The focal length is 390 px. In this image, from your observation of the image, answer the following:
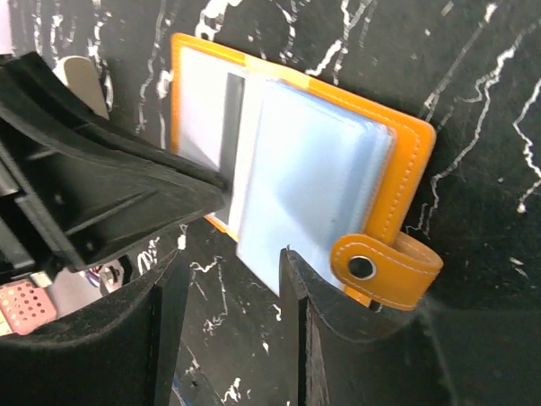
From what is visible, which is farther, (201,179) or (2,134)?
(201,179)

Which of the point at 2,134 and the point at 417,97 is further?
the point at 2,134

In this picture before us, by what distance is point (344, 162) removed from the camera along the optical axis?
0.145 m

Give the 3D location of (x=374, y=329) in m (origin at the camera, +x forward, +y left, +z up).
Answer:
(0.072, -0.019, -0.023)

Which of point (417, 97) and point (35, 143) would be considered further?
point (35, 143)

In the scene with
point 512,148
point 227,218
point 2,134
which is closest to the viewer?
point 512,148

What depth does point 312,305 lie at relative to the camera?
8.7 cm

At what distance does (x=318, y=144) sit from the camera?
0.502 ft

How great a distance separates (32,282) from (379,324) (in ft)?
0.558

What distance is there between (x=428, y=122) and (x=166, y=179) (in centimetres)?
12.1

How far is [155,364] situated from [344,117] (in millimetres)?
102

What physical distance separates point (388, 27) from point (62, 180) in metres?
0.156

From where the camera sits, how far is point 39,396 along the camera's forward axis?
49mm

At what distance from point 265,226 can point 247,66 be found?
76 millimetres

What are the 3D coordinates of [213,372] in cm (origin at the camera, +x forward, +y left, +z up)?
(29.7, 4.4, -13.1)

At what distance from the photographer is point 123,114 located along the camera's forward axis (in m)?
0.303

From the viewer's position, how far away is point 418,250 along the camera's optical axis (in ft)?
0.455

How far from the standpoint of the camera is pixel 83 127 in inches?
7.54

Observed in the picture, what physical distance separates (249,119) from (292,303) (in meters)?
0.103

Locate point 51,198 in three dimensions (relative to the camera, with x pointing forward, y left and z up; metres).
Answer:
(0.177, 0.103, 0.002)

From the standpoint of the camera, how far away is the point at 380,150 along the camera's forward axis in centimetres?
13.6

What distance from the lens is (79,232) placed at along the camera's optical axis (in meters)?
0.190

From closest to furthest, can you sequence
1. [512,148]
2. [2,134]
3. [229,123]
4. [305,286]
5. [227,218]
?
[305,286] → [512,148] → [2,134] → [229,123] → [227,218]
